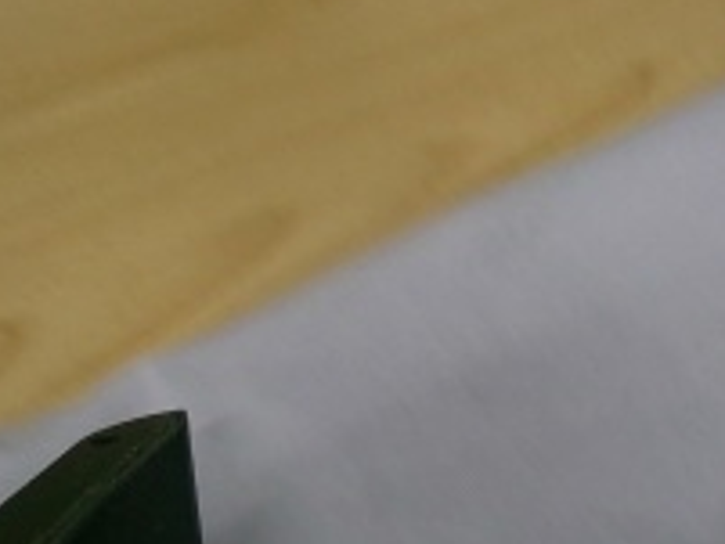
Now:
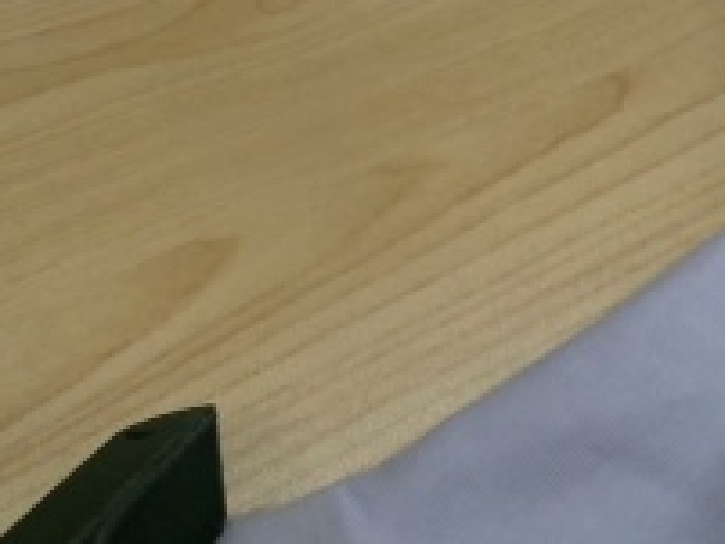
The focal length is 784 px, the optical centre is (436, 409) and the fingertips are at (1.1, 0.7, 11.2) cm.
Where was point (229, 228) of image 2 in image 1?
[290, 198]
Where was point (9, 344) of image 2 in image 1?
[99, 296]
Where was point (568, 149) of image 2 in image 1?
[595, 125]
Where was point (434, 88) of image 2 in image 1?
[474, 75]
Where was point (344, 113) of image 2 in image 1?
[392, 96]
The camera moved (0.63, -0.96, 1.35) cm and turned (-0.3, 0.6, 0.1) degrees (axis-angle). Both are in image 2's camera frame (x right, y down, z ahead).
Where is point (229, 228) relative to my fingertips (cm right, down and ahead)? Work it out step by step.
In image 1: (290, 198)
Lens distortion: small
Corrected for the turn = (290, 198) rotated by (0.3, -0.6, -0.1) degrees = (281, 193)
Shift in x = 281 - 229 = 52 px
Pixels from centre = 281 - 436 = -155 px
Depth = (focal length · move right - pixels from centre · move ahead) / shift = (784 · 0.63 - (-155) · 1.35) / 52 = (493.92 - (-209.25)) / 52 = 703.17 / 52 = 13.5 cm
Right of the camera = (x - centre x) · depth / focal length = (229 - 436) · 13.5 / 784 = -3.6 cm
Down from the camera = (y - centre y) · depth / focal length = (228 - 409) · 13.5 / 784 = -3.1 cm
From the fingertips = (right, down, depth) - fingertips = (-3.6, -3.1, 13.5) - (1.1, 0.7, 11.2) = (-4.7, -3.8, 2.3) cm
Between the fingers? no
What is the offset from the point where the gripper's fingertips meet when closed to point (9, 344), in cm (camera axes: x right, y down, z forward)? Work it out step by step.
In image 1: (99, 296)
Lens distortion: small
Corrected for the turn = (99, 296) rotated by (0.3, -0.6, -0.1) degrees = (89, 292)
Shift in x = 89 - 9 = 80 px
Pixels from centre = 89 - 436 = -347 px
Depth = (focal length · move right - pixels from centre · move ahead) / shift = (784 · 0.63 - (-347) · 1.35) / 80 = (493.92 - (-468.45)) / 80 = 962.37 / 80 = 12.0 cm
Right of the camera = (x - centre x) · depth / focal length = (9 - 436) · 12.0 / 784 = -6.5 cm
Down from the camera = (y - centre y) · depth / focal length = (344 - 409) · 12.0 / 784 = -1.0 cm
From the fingertips = (right, down, depth) - fingertips = (-6.5, -1.0, 12.0) - (1.1, 0.7, 11.2) = (-7.6, -1.7, 0.8) cm
Between the fingers? no
